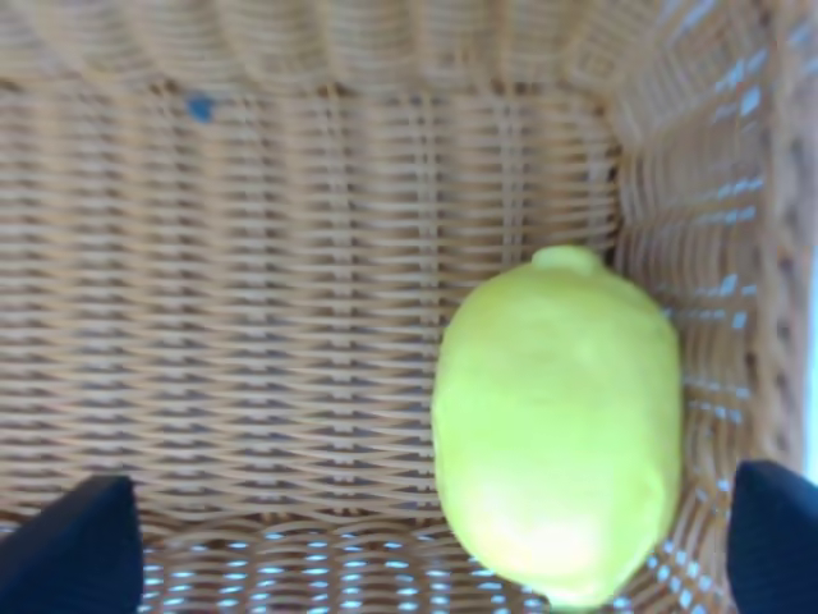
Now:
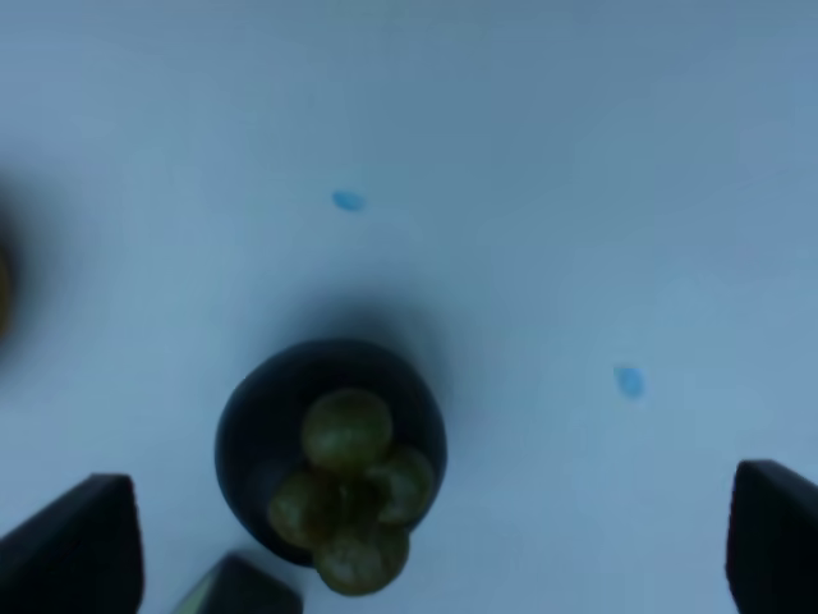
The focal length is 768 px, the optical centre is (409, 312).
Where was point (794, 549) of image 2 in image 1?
on the gripper
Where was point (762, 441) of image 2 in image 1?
out of view
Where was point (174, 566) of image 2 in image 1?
out of view
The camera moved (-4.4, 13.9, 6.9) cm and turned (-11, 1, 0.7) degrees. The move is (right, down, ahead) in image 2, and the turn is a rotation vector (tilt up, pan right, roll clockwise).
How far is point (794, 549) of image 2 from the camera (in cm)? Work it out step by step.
Match in image 1: it moves with the camera, so can't triangulate
Depth by eye: about 10.0 cm
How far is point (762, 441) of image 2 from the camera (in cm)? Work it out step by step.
Match in image 1: out of view, so can't triangulate
Depth by eye: about 26.0 cm
